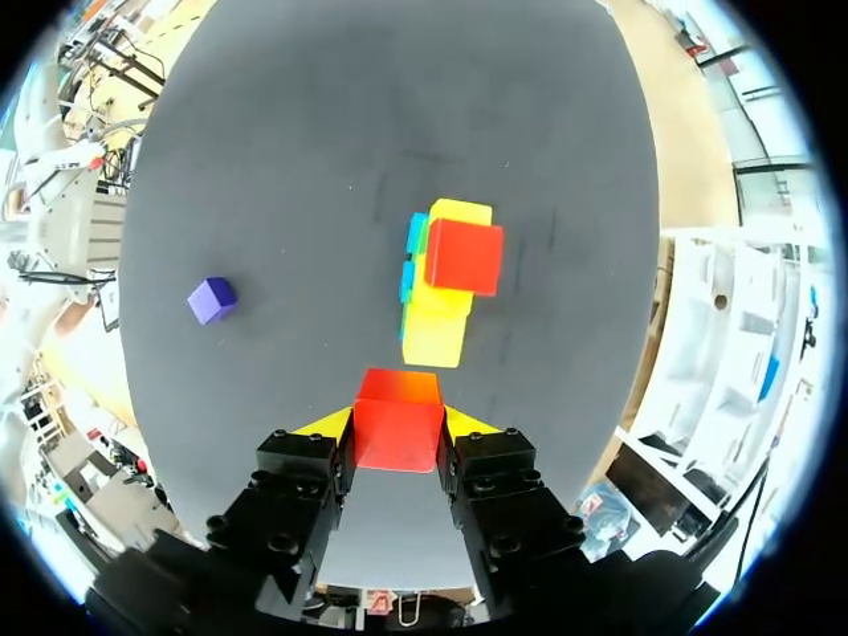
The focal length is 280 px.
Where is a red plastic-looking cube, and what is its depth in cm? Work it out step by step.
Pixel: (464, 251)
Edges: (459, 288), (468, 223)
Apparent size = sqrt((468 - 459)^2 + (288 - 223)^2) = 66 px
Physical size: about 2.8 cm
Depth = focal length * physical size / apparent size = 280 * 2.8 / 66 = 11.9 cm
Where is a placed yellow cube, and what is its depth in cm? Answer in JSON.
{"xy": [433, 334], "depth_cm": 14.6}
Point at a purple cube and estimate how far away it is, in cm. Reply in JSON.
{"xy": [213, 298], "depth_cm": 19.5}
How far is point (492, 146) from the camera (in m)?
0.213
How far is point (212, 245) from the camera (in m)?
0.217
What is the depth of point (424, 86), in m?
0.201
